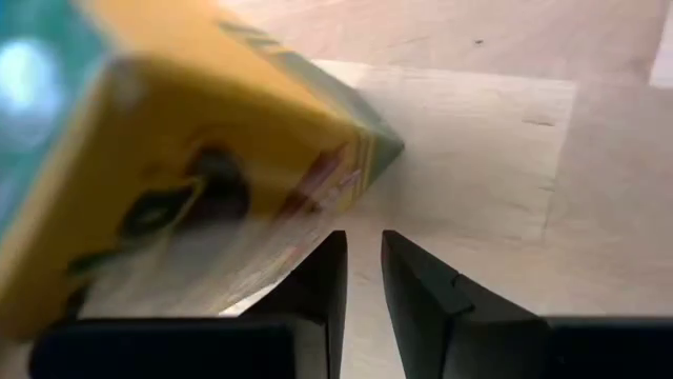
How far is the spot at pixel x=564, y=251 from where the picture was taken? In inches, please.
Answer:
Approximately 3.9 in.
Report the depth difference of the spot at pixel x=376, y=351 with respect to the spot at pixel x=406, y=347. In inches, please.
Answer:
Around 1.5 in, I think.
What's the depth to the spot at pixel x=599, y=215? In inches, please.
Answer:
I'd say 3.7 in.
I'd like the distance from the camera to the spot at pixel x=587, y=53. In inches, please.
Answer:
Depth: 3.6 in.
